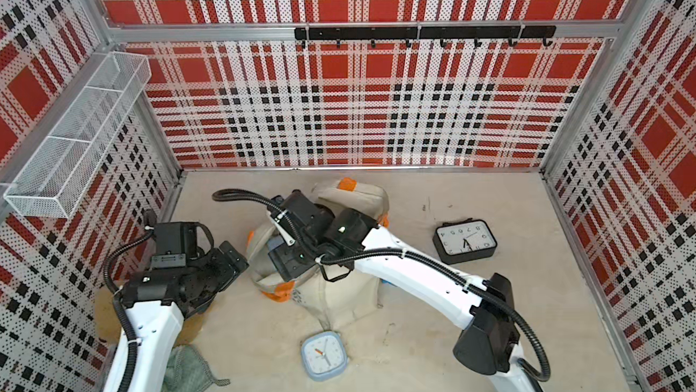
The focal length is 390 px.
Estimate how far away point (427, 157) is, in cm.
126.9
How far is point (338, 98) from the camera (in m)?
1.088
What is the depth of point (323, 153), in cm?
126.1
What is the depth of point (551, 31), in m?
0.896
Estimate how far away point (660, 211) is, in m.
0.829
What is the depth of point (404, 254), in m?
0.540
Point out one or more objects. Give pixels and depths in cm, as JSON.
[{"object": "black hook rail", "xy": [442, 33], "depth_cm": 88.6}]
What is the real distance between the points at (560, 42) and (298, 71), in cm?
64.9
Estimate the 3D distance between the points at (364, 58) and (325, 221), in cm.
54.4
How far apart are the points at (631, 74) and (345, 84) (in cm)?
68.1
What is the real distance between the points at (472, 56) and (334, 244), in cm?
69.2
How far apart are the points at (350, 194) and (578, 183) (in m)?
0.686
